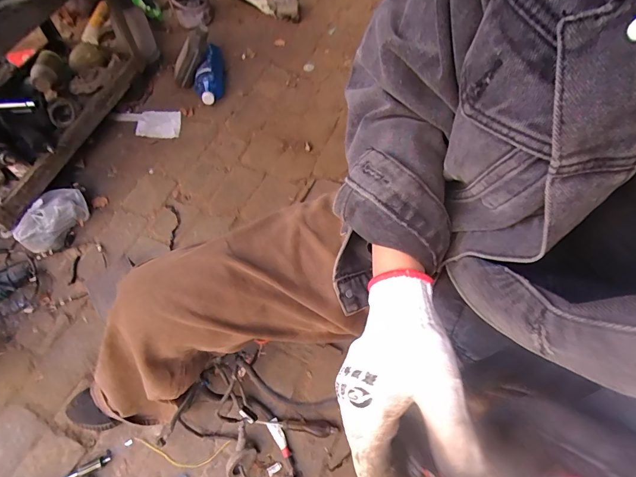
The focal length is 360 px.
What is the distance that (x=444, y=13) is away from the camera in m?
0.248

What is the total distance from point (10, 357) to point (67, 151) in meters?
0.516

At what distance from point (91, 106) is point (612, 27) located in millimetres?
1155

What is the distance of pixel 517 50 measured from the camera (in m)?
0.195

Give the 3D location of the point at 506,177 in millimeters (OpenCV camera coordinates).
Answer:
(123, -40, 242)

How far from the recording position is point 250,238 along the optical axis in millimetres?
456

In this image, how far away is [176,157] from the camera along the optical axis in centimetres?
116.9

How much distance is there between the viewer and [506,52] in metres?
0.198

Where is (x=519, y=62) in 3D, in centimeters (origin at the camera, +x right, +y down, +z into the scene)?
(10.6, -9.2, 19.6)

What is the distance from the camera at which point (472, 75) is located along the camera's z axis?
22.2cm

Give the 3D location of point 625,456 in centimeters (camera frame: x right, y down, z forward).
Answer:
(17.9, 12.8, 21.4)

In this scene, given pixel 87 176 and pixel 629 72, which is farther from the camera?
pixel 87 176

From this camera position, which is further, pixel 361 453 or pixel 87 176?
pixel 87 176

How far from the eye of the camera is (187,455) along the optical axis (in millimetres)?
735

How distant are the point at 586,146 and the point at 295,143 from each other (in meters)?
1.063

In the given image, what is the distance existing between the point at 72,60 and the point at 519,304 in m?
1.257

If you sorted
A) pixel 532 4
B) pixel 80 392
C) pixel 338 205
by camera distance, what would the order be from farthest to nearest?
pixel 80 392 > pixel 338 205 > pixel 532 4

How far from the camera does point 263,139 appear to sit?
124.4cm

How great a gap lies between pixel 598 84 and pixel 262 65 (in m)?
1.396

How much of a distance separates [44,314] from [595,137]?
1.077 m

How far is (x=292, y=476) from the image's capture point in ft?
2.335

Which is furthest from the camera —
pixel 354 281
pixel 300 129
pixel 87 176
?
pixel 300 129

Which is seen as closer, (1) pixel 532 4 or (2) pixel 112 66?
(1) pixel 532 4
